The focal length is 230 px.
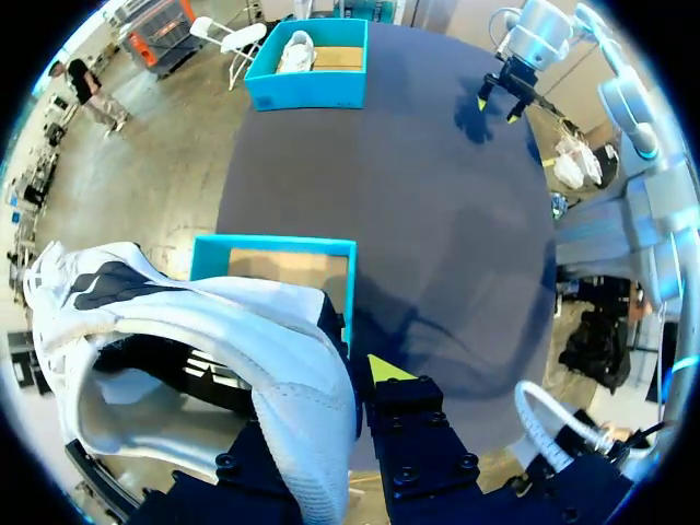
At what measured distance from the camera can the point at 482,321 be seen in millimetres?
495

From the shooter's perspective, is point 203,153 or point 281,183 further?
point 203,153

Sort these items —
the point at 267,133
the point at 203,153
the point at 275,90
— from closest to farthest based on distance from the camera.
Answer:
the point at 275,90, the point at 267,133, the point at 203,153

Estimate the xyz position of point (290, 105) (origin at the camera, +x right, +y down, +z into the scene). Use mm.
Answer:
(-160, -448, 511)

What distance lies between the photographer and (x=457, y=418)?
47.6cm

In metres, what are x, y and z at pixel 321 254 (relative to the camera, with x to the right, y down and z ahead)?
(-0.058, -0.028, 0.490)

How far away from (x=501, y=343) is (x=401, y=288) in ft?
1.074

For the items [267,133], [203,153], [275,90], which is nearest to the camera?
[275,90]

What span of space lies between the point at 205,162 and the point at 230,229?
1297 mm

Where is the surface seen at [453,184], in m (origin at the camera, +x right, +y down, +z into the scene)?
(0.266, -0.211, 0.517)

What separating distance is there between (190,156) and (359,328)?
5.851 feet

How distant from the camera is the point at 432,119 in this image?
1.742 feet

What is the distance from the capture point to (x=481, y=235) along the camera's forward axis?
50.9 cm

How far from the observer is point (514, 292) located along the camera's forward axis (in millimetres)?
500

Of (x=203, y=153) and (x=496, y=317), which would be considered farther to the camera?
(x=203, y=153)

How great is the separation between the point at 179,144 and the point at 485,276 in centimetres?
218.8

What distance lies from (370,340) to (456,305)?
218 mm

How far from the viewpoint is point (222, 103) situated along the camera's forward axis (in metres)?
1.361

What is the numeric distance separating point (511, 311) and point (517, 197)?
1.072 feet

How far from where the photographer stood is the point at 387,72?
1.782ft

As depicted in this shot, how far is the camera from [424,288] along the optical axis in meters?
0.499

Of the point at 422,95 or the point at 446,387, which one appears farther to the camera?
the point at 422,95

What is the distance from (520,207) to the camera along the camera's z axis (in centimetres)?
51.7
